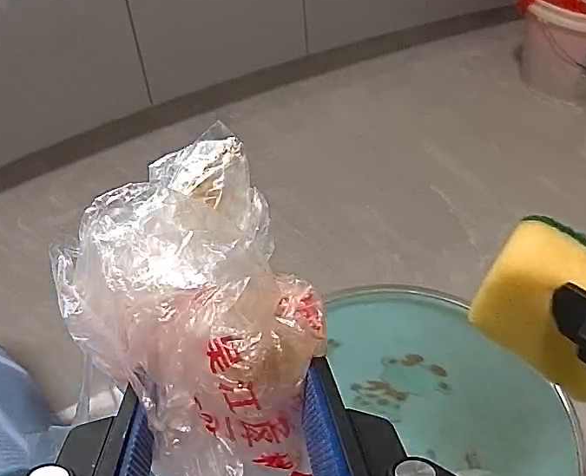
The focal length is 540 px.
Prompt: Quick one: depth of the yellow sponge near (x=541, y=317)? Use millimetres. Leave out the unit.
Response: 180

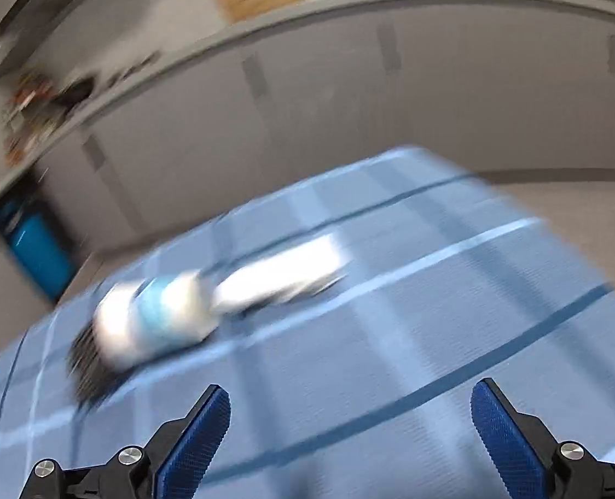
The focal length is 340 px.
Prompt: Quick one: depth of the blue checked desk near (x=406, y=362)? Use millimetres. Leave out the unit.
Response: 212

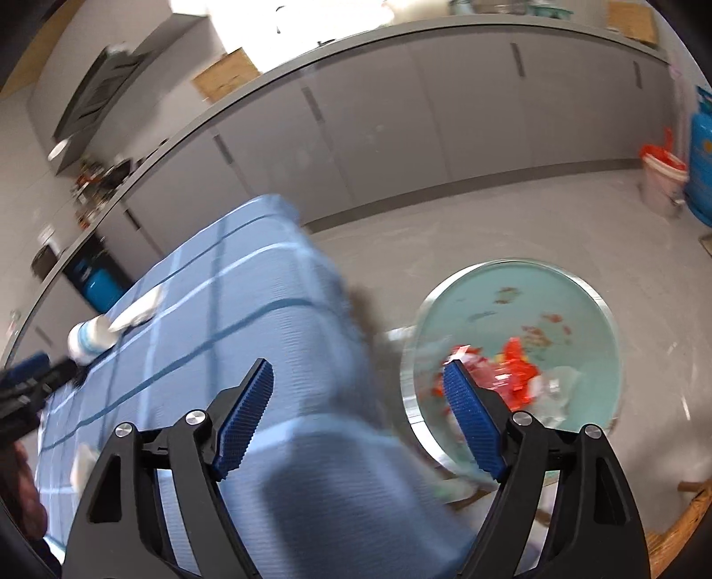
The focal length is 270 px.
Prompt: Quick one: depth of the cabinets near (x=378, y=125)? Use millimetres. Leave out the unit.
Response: 920

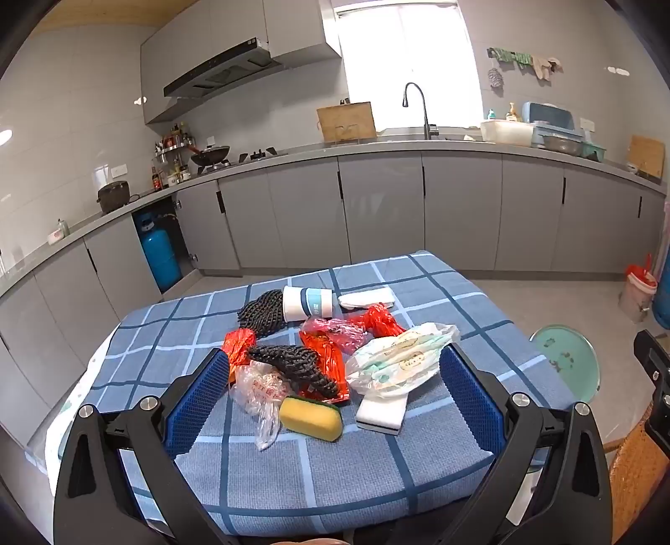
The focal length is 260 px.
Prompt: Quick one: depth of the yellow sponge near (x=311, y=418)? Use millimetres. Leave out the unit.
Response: 253

